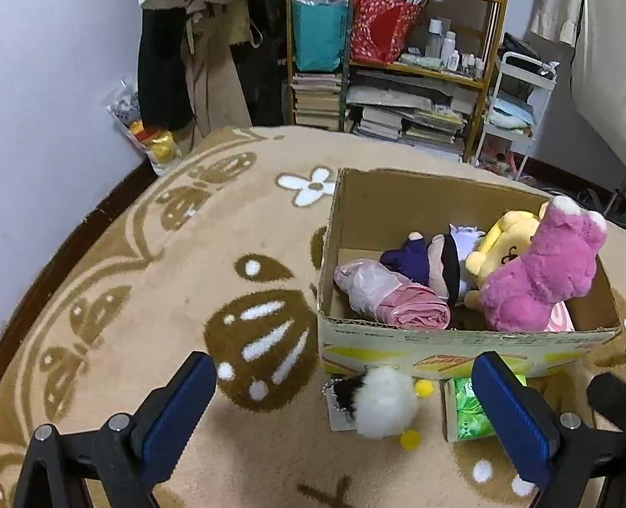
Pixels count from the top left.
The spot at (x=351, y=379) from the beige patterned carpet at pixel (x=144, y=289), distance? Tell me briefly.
roughly 24.1 centimetres
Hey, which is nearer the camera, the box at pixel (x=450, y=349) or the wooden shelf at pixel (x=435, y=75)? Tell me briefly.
Looks like the box.
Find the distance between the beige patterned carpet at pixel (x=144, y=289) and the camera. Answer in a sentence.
I'd say 31.5 centimetres.
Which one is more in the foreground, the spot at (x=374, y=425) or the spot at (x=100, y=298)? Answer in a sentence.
The spot at (x=374, y=425) is closer.
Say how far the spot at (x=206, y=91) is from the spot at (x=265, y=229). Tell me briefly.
Around 89.5 centimetres, point to point.
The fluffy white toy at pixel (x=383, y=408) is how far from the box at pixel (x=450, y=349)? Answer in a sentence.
That's roughly 6.5 centimetres.
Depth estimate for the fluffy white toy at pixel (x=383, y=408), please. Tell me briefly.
Approximately 20.1 centimetres.
